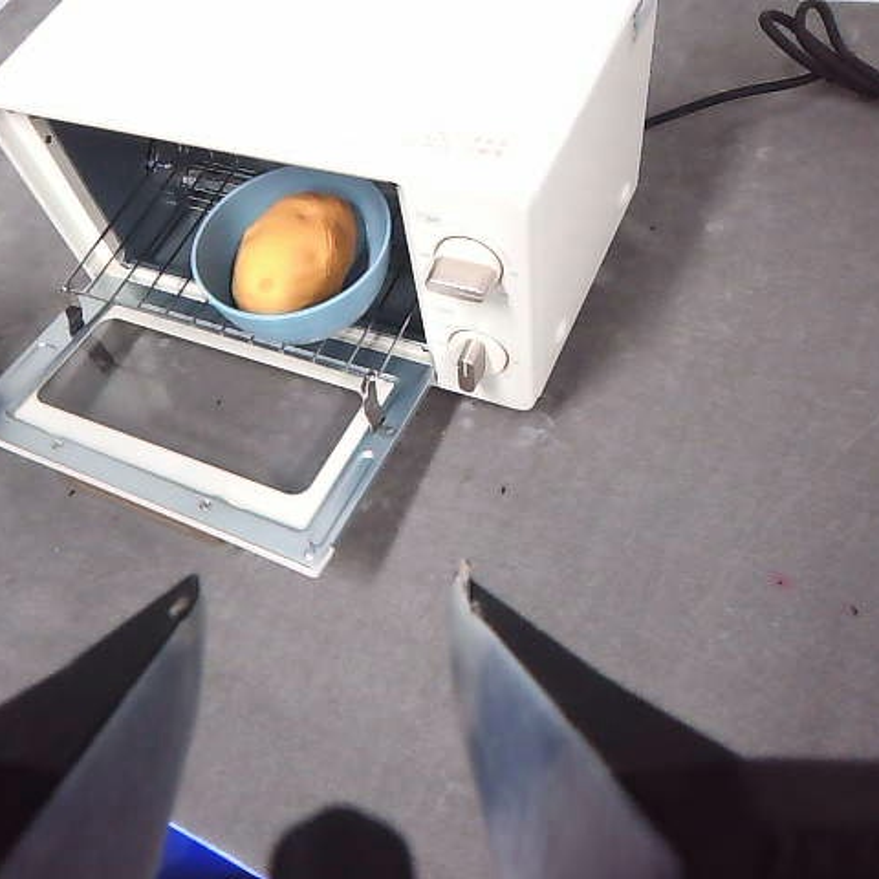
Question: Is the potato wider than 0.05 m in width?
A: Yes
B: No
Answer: A: Yes

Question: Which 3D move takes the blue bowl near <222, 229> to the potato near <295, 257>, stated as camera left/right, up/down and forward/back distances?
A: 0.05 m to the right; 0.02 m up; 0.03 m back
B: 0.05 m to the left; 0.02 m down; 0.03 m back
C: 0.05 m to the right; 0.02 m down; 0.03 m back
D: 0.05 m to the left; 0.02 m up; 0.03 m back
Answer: C: 0.05 m to the right; 0.02 m down; 0.03 m back

